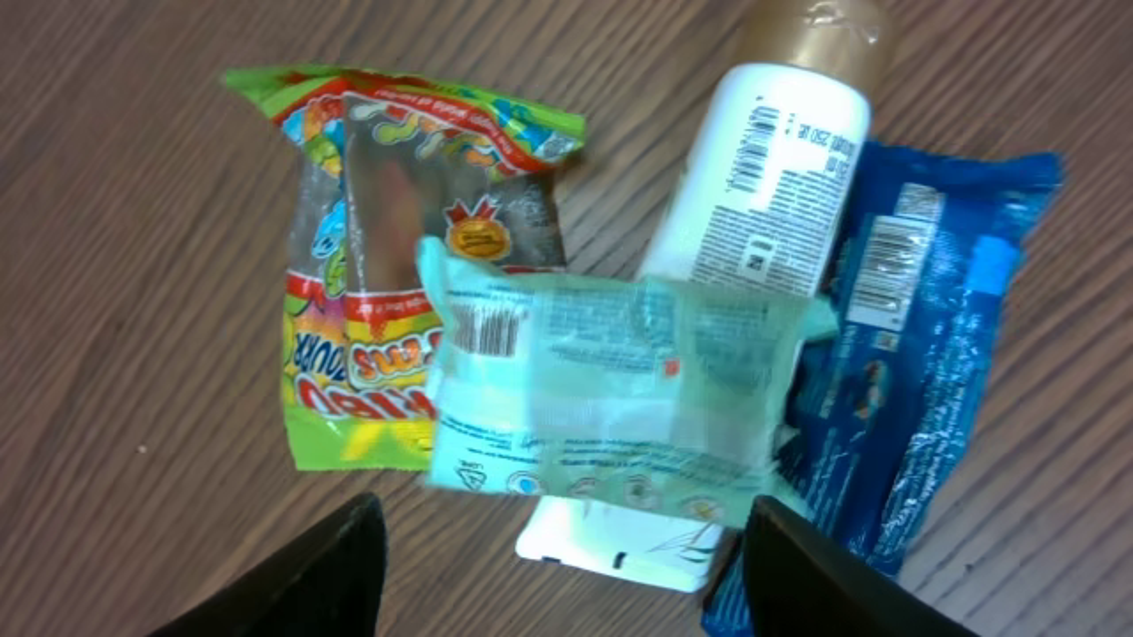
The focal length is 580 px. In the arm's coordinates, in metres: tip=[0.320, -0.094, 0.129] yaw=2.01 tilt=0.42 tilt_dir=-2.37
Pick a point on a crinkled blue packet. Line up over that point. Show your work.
Crinkled blue packet: at (942, 214)
Where the gripper would land: (599, 425)
Offset right in the image: about 0.105 m
Offset up in the image: about 0.064 m
Image right, in the arm's axes = (cos(yaw), sin(yaw)) = (cos(2.01), sin(2.01)) = (-0.425, 0.905)
Image up, in the arm's axes = (-sin(yaw), cos(yaw)) = (-0.905, -0.425)
Move = offset right * image right + offset up * image up = 0.105 * (-0.425, 0.905) + 0.064 * (-0.905, -0.425) = (-0.103, 0.068) m
Goal = tip + move = (0.320, -0.094) + (-0.103, 0.068) = (0.217, -0.026) m
Length of the move = sqrt((-0.103)^2 + 0.068^2) = 0.123 m
Lined up to begin with (within 0.02 m)? 0.123 >= 0.02, so no
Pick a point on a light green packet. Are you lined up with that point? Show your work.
Light green packet: at (611, 381)
Where the gripper would land: (599, 425)
Offset right in the image: about 0.003 m
Offset up in the image: about 0.013 m
Image right, in the arm's axes = (cos(yaw), sin(yaw)) = (cos(2.01), sin(2.01)) = (-0.425, 0.905)
Image up, in the arm's axes = (-sin(yaw), cos(yaw)) = (-0.905, -0.425)
Move = offset right * image right + offset up * image up = 0.003 * (-0.425, 0.905) + 0.013 * (-0.905, -0.425) = (-0.013, -0.003) m
Goal = tip + move = (0.320, -0.094) + (-0.013, -0.003) = (0.307, -0.097) m
Length of the move = sqrt((-0.013)^2 + (-0.003)^2) = 0.013 m
Lined up (within 0.02 m)? 0.013 < 0.02, so yes
